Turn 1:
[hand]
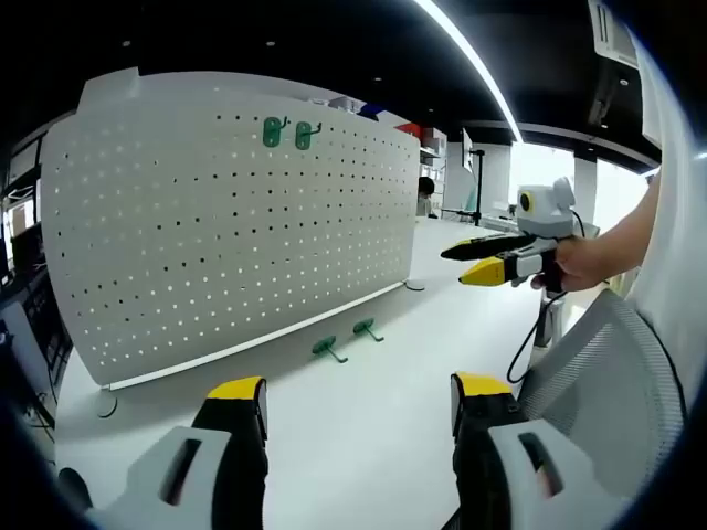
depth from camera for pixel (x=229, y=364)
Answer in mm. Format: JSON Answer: {"result_mm": 289}
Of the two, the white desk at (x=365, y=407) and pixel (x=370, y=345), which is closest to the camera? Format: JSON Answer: {"result": "white desk at (x=365, y=407)"}
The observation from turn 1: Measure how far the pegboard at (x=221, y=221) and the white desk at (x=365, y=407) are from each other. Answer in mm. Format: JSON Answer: {"result_mm": 290}
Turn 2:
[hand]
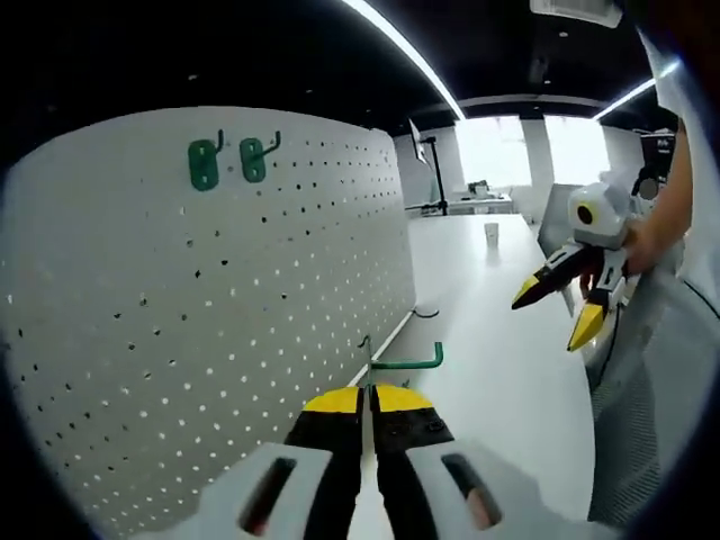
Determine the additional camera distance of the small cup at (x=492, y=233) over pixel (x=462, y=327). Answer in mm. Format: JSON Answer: {"result_mm": 471}
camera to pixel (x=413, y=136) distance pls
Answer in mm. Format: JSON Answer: {"result_mm": 1733}
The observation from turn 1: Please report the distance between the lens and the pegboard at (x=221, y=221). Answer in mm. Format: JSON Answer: {"result_mm": 257}
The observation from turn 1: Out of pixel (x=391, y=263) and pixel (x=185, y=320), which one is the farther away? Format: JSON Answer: {"result": "pixel (x=391, y=263)"}
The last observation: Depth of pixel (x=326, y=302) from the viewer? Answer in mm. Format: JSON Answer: {"result_mm": 284}
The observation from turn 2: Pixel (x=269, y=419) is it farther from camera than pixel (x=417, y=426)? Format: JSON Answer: {"result": true}
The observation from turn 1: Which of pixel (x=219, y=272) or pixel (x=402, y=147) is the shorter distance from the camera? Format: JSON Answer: {"result": "pixel (x=219, y=272)"}
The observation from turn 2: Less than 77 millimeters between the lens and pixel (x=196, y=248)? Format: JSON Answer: {"result": false}
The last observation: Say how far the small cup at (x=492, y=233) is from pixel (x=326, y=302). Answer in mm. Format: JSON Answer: {"result_mm": 872}
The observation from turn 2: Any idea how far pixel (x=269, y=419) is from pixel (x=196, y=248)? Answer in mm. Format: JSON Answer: {"result_mm": 186}
